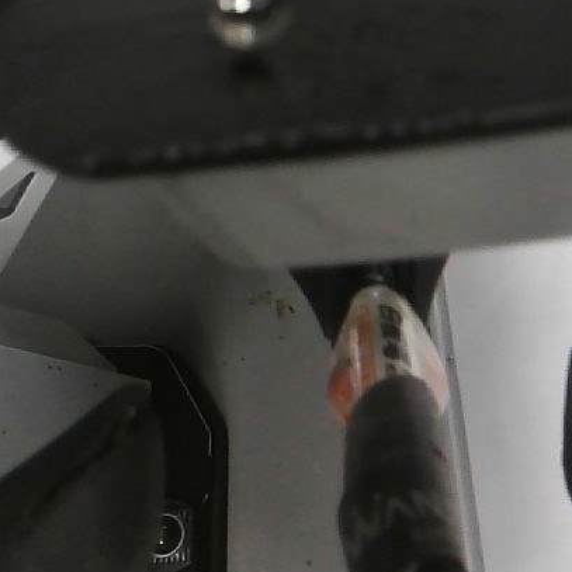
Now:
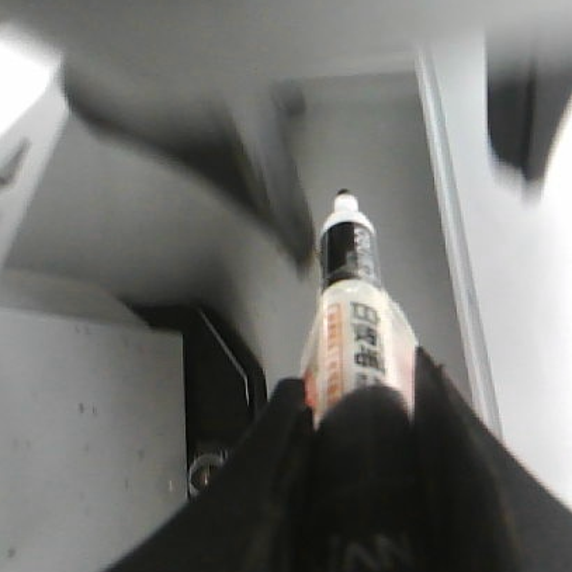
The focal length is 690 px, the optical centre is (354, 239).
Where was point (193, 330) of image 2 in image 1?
[160, 378]
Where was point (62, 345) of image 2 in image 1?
[34, 380]
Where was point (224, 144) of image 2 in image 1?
moved
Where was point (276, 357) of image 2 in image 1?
[241, 410]
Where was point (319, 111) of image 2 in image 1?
hidden
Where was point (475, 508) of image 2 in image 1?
on the gripper
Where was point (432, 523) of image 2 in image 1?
on the gripper
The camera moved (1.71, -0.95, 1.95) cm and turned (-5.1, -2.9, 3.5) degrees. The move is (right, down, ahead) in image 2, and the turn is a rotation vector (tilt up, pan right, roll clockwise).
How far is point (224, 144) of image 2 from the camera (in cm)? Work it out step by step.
Match in image 1: it moved, so can't triangulate
Depth by eye: about 14.0 cm
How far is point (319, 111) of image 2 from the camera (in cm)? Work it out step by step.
Match in image 1: hidden, so can't triangulate
Depth by eye: about 126.2 cm
